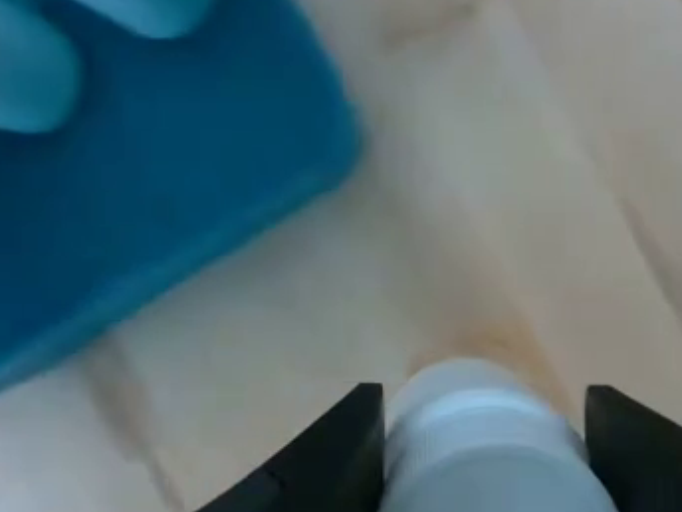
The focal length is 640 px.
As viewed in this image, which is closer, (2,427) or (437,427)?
(437,427)

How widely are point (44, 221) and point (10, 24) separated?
0.080 meters

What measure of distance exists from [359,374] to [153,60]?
14.5 cm

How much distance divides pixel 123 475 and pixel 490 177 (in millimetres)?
192

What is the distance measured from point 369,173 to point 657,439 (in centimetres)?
18.2

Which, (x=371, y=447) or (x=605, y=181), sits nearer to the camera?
(x=371, y=447)

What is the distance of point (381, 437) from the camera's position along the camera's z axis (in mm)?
93

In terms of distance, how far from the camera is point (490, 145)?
0.785ft

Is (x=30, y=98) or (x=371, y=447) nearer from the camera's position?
(x=371, y=447)

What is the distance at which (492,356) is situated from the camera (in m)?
0.239

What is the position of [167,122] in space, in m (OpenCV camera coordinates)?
(-0.066, -0.051, 0.263)

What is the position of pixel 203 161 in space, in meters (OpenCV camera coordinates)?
(-0.052, -0.036, 0.260)

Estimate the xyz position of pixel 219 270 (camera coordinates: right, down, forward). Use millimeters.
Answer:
(-47, 6, 263)

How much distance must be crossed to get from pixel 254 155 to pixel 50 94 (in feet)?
0.236

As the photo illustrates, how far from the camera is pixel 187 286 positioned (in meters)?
0.266

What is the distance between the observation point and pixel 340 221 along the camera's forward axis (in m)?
0.251

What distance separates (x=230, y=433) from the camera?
26.2cm

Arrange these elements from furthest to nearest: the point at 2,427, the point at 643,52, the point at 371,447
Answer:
the point at 2,427 > the point at 643,52 > the point at 371,447

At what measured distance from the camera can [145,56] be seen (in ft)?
0.870

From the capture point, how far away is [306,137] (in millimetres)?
250

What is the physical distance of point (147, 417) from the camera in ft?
0.889

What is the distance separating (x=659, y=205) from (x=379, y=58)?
0.387ft

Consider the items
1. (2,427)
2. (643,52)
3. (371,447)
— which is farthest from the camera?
(2,427)
